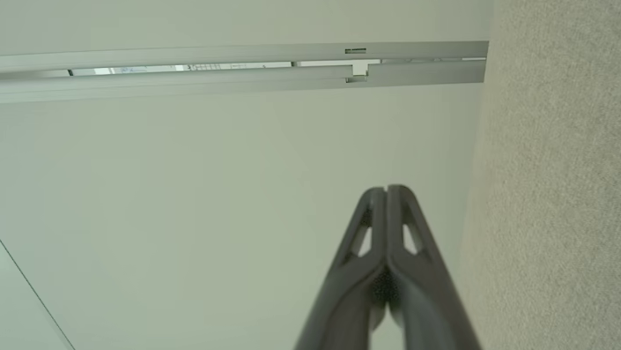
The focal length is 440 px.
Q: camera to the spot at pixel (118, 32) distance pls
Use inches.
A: 28.3
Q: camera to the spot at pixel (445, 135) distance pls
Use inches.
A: 30.8
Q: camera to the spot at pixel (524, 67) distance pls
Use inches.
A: 11.1
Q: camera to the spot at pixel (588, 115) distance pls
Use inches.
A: 8.0
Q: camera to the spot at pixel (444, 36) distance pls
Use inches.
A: 27.2
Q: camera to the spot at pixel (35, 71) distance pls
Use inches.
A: 30.1
